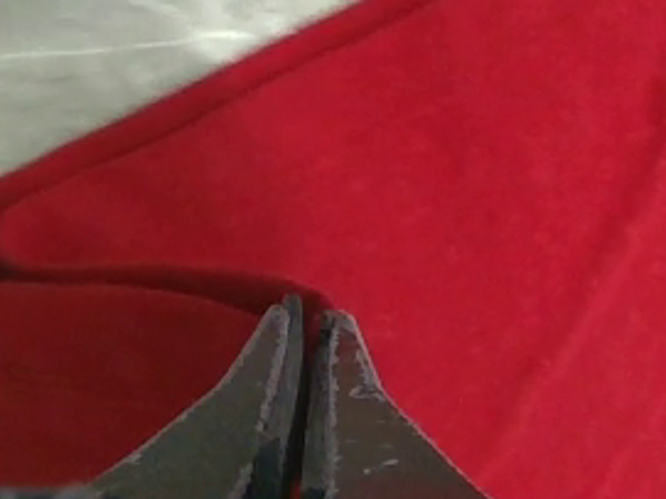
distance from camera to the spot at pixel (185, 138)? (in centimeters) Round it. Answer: Approx. 22 cm.
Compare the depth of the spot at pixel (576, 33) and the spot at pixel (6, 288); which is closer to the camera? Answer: The spot at pixel (6, 288).
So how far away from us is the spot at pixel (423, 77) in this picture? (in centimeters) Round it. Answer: Approx. 26 cm.
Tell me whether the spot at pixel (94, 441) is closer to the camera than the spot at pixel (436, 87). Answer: Yes.
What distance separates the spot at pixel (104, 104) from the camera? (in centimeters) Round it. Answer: Approx. 21 cm.
